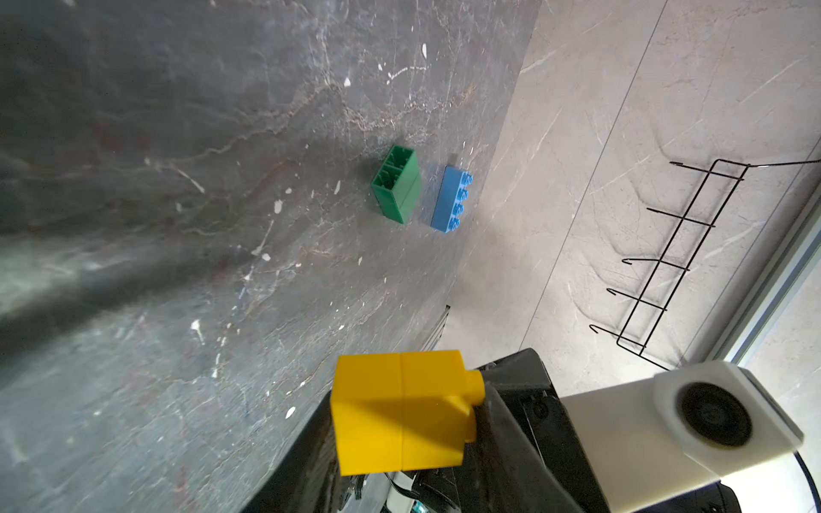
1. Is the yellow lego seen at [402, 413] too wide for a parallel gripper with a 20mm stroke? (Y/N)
Y
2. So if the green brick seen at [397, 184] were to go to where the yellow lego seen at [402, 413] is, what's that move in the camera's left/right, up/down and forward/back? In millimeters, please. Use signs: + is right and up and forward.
(5, -79, -89)
